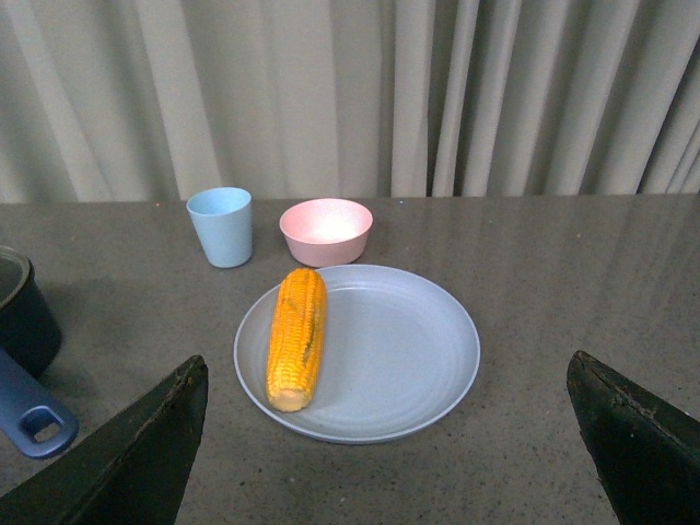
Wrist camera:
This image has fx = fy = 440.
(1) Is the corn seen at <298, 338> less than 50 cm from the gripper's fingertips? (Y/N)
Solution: Y
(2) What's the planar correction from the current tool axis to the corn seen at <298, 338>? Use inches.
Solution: left 2.1 in, then down 6.7 in
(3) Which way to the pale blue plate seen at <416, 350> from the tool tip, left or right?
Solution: right
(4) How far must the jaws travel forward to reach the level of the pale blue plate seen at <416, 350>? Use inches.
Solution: 9.7 in
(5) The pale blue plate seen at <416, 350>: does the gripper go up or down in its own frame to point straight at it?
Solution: down
